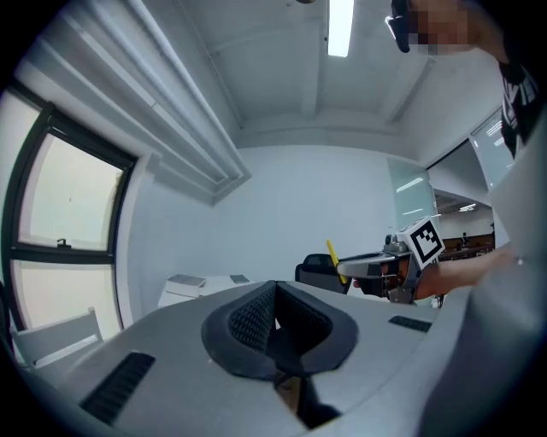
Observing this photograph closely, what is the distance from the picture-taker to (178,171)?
1095 millimetres

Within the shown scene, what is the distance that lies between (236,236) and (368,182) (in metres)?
1.84

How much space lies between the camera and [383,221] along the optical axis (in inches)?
51.17

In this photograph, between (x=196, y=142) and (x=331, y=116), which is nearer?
(x=196, y=142)

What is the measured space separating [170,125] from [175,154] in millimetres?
304

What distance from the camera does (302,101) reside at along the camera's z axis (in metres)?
1.72

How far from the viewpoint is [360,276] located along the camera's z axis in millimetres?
192

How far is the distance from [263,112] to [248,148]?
0.91 m

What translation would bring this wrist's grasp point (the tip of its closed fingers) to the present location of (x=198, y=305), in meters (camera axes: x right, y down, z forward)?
(-0.050, -0.004, -0.052)

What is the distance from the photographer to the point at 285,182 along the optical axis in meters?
1.61

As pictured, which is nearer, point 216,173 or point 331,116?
point 216,173

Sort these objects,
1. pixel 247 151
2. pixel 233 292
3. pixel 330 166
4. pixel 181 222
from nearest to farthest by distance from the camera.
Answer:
pixel 233 292, pixel 181 222, pixel 330 166, pixel 247 151

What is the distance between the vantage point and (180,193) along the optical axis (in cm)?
116.0

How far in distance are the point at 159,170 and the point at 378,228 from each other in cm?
235.9

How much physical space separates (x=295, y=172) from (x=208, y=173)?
1.16m

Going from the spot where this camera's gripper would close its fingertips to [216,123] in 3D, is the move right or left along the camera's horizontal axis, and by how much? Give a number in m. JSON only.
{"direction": "left", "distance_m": 0.458}

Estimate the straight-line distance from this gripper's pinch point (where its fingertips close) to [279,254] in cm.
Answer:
138.4

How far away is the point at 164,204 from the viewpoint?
0.97 metres

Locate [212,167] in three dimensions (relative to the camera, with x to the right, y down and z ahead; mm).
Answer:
(-800, -648, 1511)

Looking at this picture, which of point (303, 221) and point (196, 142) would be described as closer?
point (196, 142)

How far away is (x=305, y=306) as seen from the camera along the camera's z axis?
6.7 centimetres

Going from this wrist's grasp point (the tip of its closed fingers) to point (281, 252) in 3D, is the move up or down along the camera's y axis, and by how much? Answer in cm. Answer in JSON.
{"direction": "down", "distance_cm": 34.2}

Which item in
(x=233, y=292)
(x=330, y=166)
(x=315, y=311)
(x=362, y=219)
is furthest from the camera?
(x=330, y=166)

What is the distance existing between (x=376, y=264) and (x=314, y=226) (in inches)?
50.92

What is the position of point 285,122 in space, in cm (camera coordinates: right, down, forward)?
(18.5, -168.1, 196.3)

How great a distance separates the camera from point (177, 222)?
1132mm

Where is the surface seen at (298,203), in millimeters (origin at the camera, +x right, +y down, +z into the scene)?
(290, -171, 1523)
